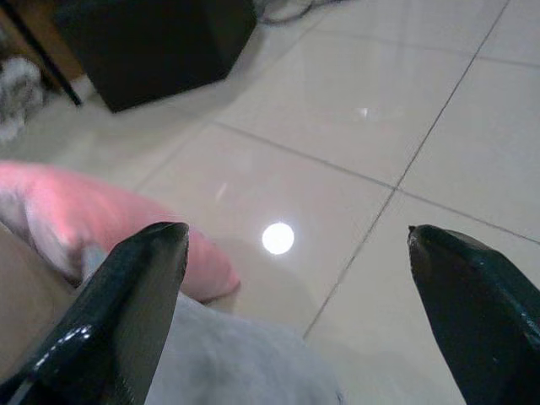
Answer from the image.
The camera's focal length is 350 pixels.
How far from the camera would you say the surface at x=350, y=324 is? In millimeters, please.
554 millimeters
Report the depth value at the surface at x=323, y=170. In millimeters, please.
747 millimeters
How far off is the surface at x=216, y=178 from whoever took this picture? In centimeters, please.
78.5 centimeters
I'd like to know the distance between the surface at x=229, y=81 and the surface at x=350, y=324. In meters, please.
0.733 meters
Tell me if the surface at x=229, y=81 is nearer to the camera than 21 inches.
no
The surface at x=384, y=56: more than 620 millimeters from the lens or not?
yes
